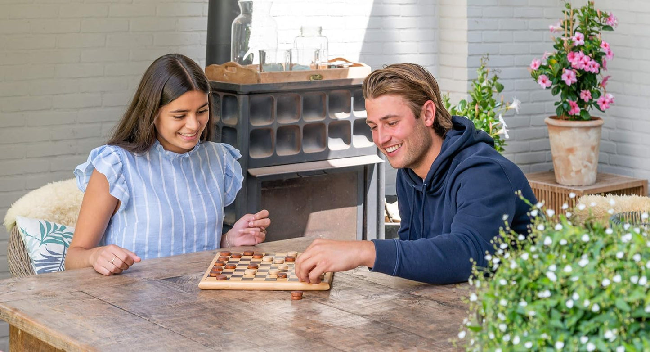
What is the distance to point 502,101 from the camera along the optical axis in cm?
489

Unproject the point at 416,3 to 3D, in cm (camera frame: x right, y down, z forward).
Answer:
(60, -113, 531)

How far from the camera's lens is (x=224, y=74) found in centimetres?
378

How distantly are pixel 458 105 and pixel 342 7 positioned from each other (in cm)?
95

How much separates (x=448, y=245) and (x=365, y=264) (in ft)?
0.72

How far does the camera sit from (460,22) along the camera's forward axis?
5.30 m

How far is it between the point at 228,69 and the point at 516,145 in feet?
8.17

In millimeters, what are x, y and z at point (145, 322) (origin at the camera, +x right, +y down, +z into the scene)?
(-388, 316, 1761)

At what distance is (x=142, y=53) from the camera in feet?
13.7

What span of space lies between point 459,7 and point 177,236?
3.27 meters

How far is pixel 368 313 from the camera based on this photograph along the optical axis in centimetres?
183

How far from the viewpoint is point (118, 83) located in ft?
13.5

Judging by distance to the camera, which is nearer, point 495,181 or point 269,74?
point 495,181

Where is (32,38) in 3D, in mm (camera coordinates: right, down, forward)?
(-1388, -654, 3855)

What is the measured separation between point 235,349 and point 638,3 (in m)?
4.45

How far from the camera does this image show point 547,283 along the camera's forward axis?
108 centimetres

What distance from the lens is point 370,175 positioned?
418cm

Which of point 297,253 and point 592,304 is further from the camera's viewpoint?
point 297,253

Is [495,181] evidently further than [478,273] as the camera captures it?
Yes

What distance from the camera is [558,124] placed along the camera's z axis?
492cm

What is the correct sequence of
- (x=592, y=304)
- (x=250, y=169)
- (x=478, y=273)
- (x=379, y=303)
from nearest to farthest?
(x=592, y=304) < (x=478, y=273) < (x=379, y=303) < (x=250, y=169)

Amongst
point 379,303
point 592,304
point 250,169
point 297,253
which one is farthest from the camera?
point 250,169

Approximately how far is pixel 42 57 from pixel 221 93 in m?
0.89
